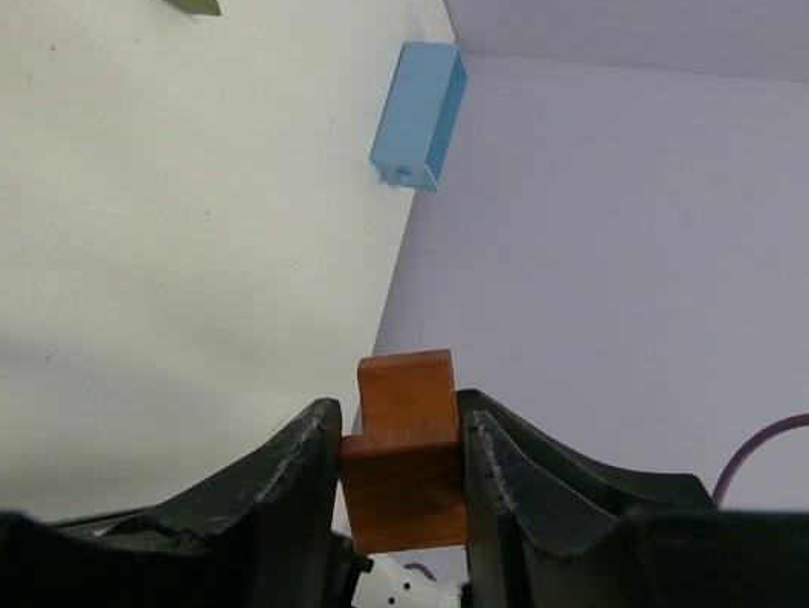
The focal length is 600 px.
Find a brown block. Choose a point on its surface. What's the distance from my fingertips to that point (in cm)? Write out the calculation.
Where the fingertips would meet: pixel (399, 416), depth ~ 14.9 cm
Brown block: pixel (402, 466), depth ~ 14.1 cm
Forward = object depth - fingertip depth = 14.1 - 14.9 = -0.8 cm
Right of the fingertips ~ 0.1 cm
Down from the fingertips ~ 1.1 cm
Distance = sqrt(forward**2 + right**2 + down**2) = sqrt((-0.8)**2 + 0.1**2 + 1.1**2) = 1.4 cm
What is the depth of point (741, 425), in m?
0.79
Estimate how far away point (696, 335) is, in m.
0.82
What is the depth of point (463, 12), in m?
0.86
